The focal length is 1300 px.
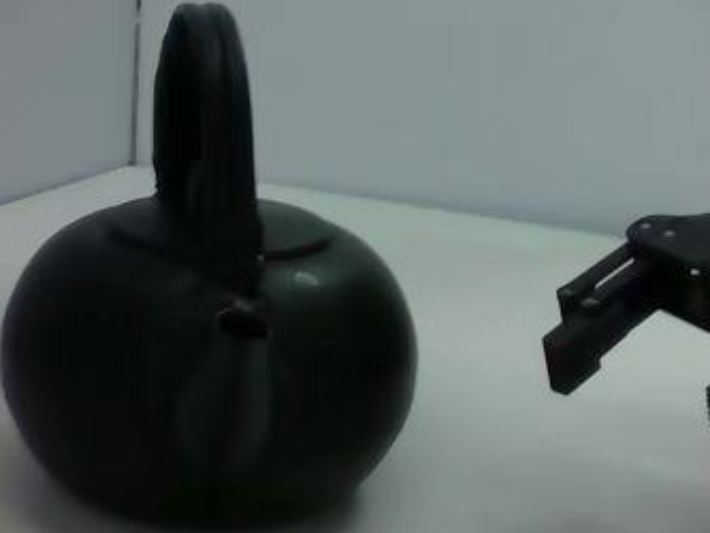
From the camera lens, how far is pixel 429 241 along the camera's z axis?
76.9 centimetres

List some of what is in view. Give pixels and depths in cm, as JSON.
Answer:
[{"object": "handle", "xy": [205, 114], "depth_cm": 36.0}, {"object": "pot", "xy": [210, 369], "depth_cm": 33.6}]

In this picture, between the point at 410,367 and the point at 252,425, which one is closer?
the point at 252,425

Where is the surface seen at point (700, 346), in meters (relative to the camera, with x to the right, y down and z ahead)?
(0.159, 0.037, 0.612)

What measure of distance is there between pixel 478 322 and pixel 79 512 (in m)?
0.270

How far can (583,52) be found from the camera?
806 mm

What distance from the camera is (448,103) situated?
0.839 m

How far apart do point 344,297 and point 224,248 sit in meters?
0.043

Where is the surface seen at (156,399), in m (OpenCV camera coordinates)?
(-0.055, 0.037, 0.356)

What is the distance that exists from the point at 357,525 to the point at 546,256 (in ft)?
1.232

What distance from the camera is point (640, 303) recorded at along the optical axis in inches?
16.21

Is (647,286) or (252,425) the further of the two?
(647,286)

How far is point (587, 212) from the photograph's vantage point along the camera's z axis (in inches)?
32.73

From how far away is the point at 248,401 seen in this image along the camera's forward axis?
331 mm

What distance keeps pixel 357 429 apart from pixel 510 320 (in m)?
0.258

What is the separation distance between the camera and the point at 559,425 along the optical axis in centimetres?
50.4

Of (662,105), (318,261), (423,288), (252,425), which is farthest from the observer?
(662,105)

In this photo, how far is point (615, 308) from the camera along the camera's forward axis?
1.328ft
